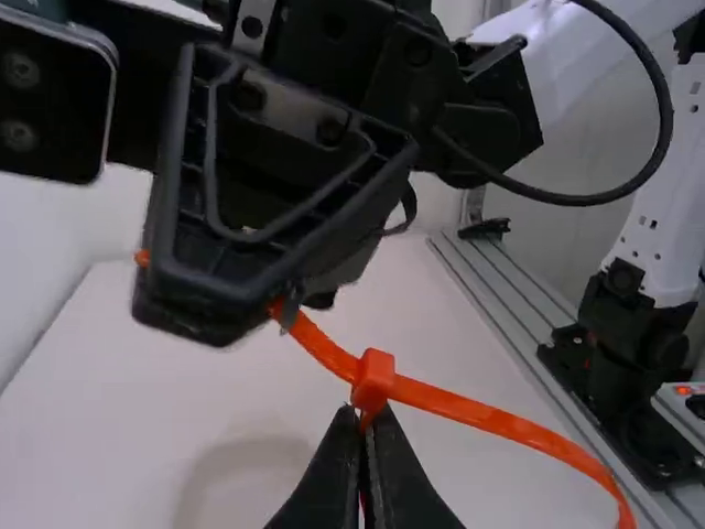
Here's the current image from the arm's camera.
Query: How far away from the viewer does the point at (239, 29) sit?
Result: Roughly 4.9 inches.
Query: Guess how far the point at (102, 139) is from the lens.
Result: About 5.1 inches.
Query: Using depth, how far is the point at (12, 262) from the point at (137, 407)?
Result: Straight line: 12.2 inches.
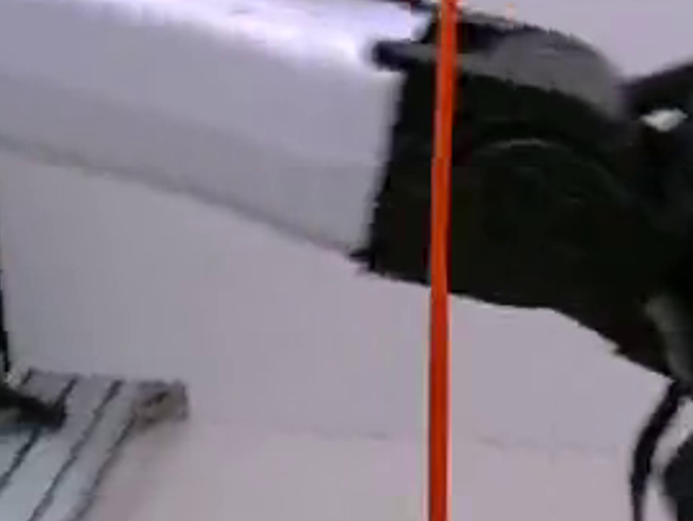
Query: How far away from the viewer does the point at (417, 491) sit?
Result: Roughly 32.7 inches.
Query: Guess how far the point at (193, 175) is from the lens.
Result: About 9.9 inches.
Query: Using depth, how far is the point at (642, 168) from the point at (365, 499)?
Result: Straight line: 24.6 inches.
